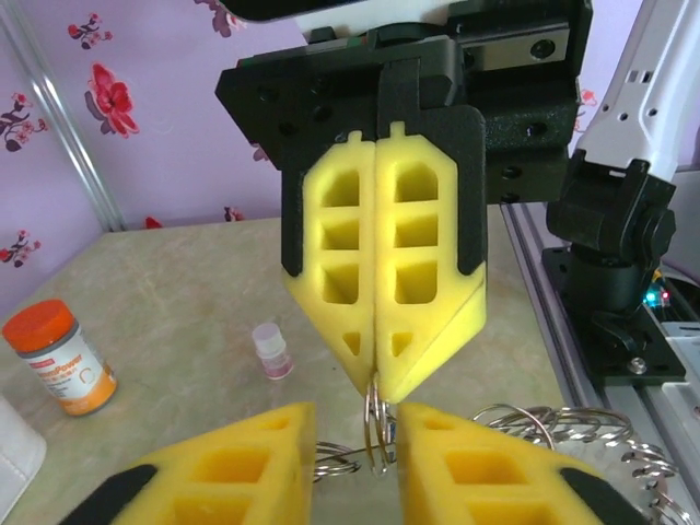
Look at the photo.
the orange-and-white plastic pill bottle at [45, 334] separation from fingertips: 38.1 cm
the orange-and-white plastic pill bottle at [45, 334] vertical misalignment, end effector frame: down by 16.1 cm
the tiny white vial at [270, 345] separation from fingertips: 31.3 cm
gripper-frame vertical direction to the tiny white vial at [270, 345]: down
